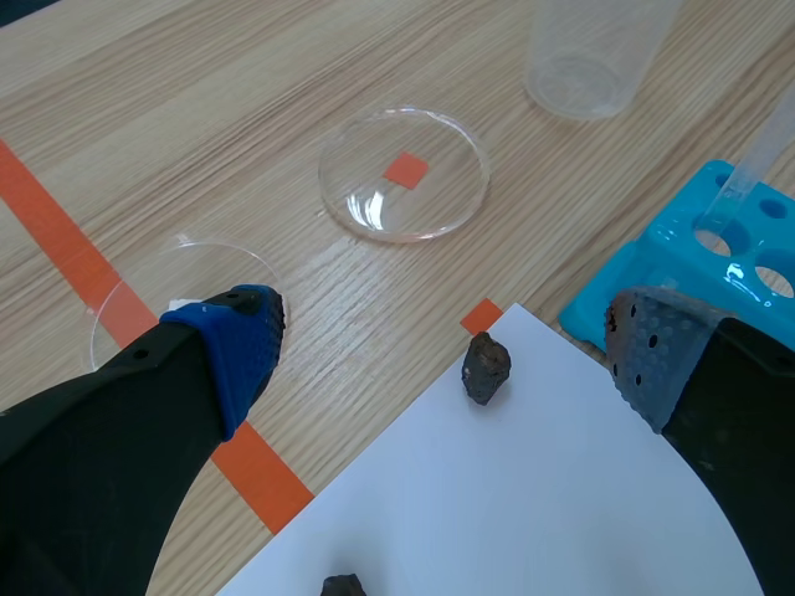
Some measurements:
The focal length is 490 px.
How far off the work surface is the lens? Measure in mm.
It's 200 mm up.
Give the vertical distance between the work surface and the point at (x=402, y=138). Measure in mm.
Its height is 0 mm.
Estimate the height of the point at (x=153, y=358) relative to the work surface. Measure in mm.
Its height is 127 mm.
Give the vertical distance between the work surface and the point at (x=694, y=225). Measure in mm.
It's 72 mm up.
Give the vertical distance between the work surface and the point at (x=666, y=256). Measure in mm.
It's 70 mm up.
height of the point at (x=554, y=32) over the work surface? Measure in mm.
Its height is 46 mm.
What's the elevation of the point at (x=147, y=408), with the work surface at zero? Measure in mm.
It's 127 mm up.
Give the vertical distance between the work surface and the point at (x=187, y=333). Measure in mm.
Its height is 123 mm.
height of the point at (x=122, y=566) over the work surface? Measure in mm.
It's 119 mm up.
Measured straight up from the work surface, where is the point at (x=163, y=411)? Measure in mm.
Its height is 123 mm.
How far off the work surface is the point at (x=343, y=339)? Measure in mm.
It's 0 mm up.
